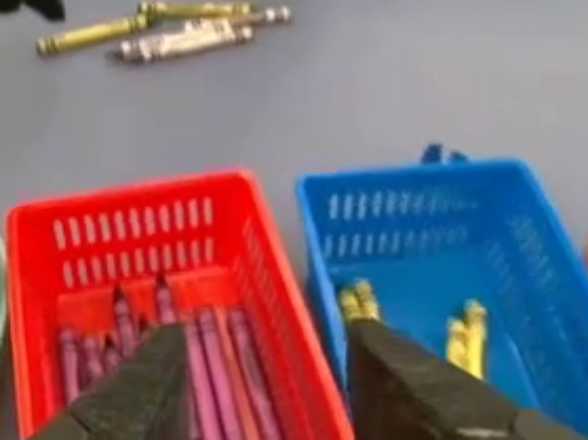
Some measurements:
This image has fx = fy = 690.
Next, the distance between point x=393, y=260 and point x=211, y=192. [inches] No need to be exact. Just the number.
4

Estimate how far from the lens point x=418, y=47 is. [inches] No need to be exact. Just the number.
19

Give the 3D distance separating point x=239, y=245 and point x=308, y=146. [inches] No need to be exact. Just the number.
4

